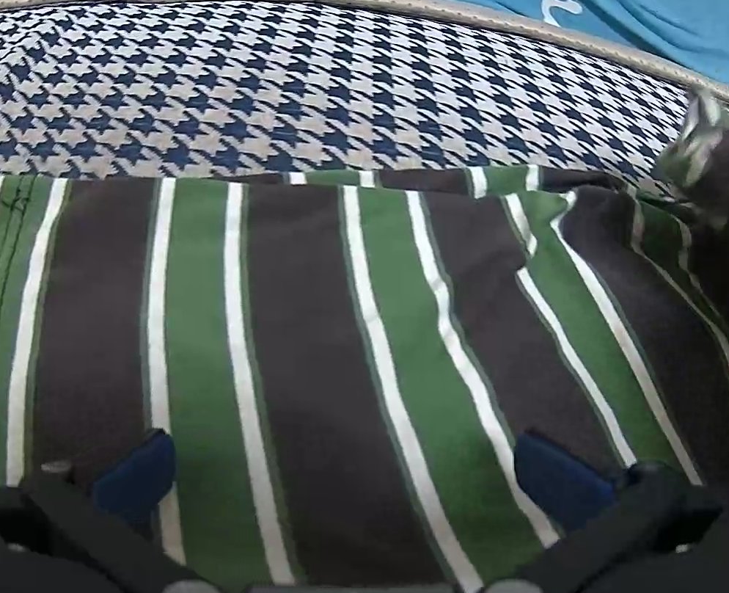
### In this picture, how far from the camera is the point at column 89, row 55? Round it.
29 centimetres

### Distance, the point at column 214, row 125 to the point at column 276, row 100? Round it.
4 centimetres

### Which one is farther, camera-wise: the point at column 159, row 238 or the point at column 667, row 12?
the point at column 667, row 12

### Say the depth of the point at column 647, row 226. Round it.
24 centimetres

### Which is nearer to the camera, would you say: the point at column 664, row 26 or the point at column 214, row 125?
the point at column 214, row 125

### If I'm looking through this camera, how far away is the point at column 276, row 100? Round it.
28 centimetres

